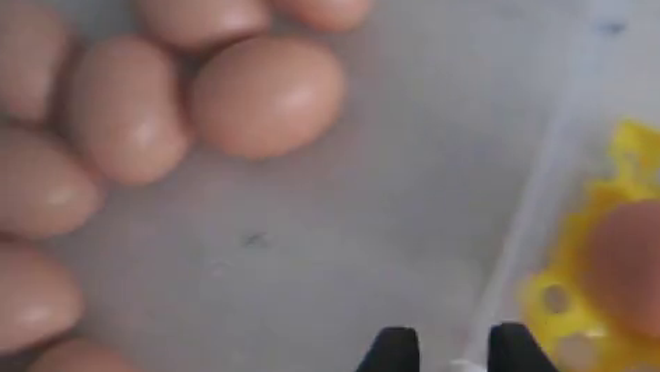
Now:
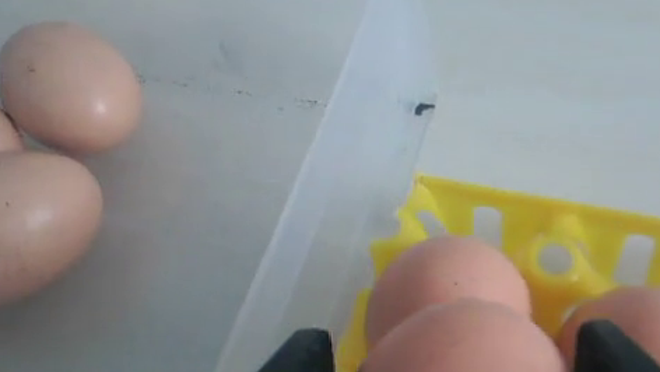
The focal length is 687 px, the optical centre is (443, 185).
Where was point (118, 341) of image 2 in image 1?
[343, 201]
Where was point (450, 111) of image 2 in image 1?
[646, 32]
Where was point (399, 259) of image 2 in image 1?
[630, 222]
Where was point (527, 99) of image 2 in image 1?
out of view
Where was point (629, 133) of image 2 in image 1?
out of view
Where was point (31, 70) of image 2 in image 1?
out of view
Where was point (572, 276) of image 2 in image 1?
out of view
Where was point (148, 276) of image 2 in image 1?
[367, 148]
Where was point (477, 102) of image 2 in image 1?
out of view
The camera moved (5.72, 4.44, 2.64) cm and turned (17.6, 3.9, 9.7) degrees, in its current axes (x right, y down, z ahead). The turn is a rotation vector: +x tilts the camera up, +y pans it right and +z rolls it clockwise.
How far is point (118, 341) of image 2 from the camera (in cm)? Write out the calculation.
Match in image 1: (343, 201)
Lens distortion: small
Without the rotation = (343, 201) rotated by (-17.6, -3.9, -9.7) degrees = (310, 444)
Shift in x = 310 − 118 = 192 px
Pixels from centre = 310 − 443 = -133 px
Depth = (focal length × move right − pixels from centre × move ahead) / shift = (687 × 5.72 − (-133) × 2.64) / 192 = (3929.64 − (-351.12)) / 192 = 4280.76 / 192 = 22.3 cm
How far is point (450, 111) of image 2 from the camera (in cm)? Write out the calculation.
Match in image 1: (646, 32)
Lens distortion: small
Without the rotation = (646, 32) rotated by (-17.6, -3.9, -9.7) degrees = (582, 219)
Shift in x = 582 − 450 = 132 px
Pixels from centre = 582 − 443 = 139 px
Depth = (focal length × move right − pixels from centre × move ahead) / shift = (687 × 5.72 − 139 × 2.64) / 132 = (3929.64 − 366.96) / 132 = 3562.68 / 132 = 27.0 cm
